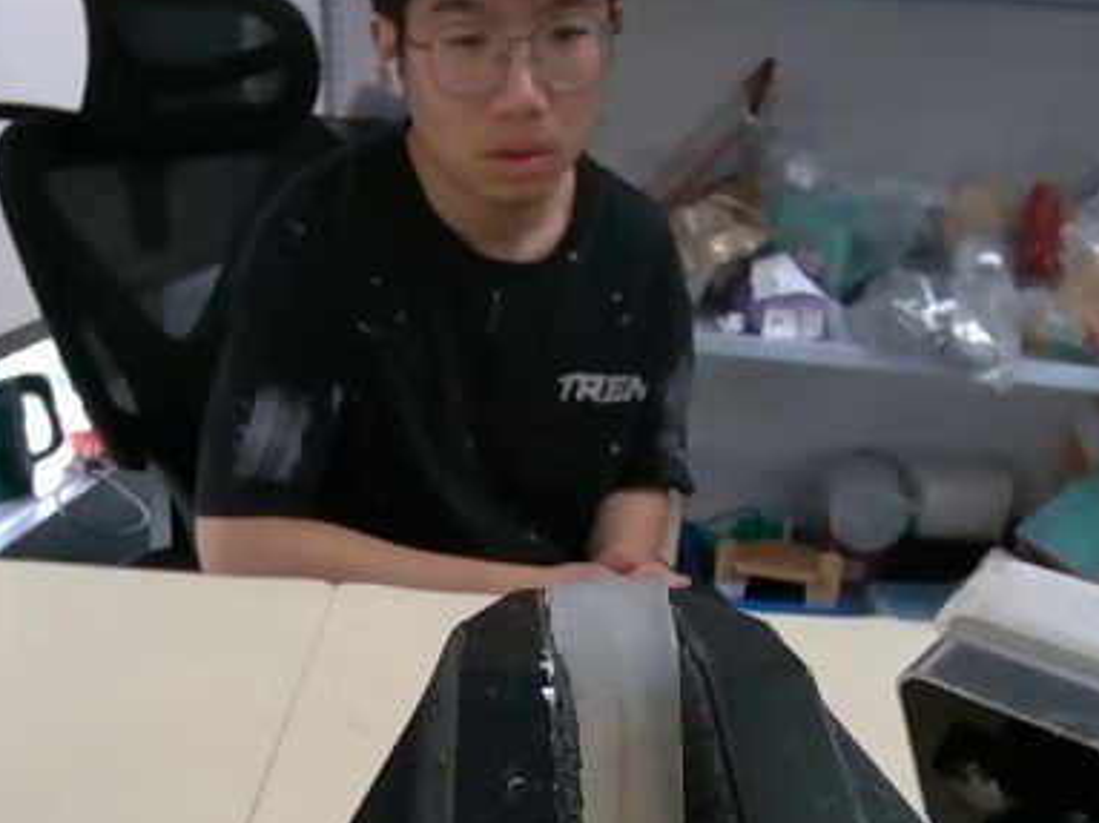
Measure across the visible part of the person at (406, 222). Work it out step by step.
Actual size ~ 34.8 cm
Opposite edges: (262, 222), (667, 222)
Size in pixels = 667 - 262 = 405 px
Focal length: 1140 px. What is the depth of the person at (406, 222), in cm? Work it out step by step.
Depth = focal length * actual size / size in pixels = 1140 * 34.8 / 405 = 98.0 cm
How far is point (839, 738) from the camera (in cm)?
7.9
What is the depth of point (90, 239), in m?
1.004
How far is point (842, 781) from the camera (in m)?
0.071
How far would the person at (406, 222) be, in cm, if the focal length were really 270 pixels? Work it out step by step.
Depth = focal length * actual size / size in pixels = 270 * 34.8 / 405 = 23.2 cm
